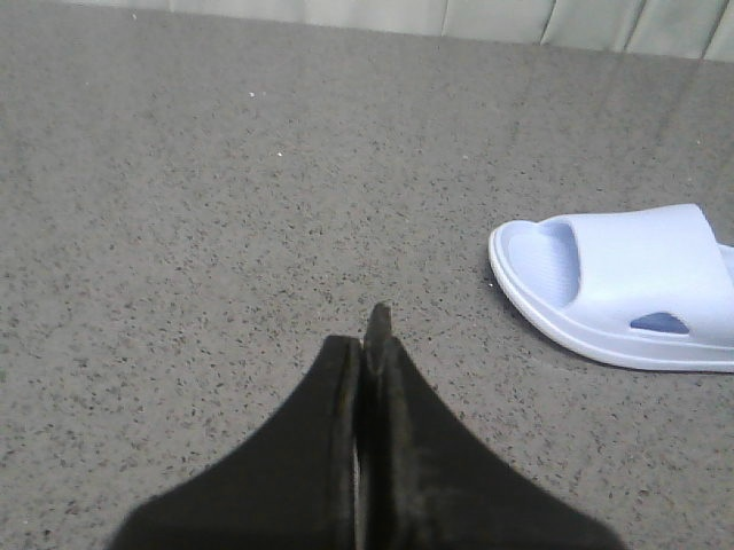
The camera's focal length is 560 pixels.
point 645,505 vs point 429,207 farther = point 429,207
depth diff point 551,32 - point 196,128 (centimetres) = 18
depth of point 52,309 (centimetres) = 32
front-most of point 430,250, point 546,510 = point 546,510
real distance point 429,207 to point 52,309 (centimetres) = 25
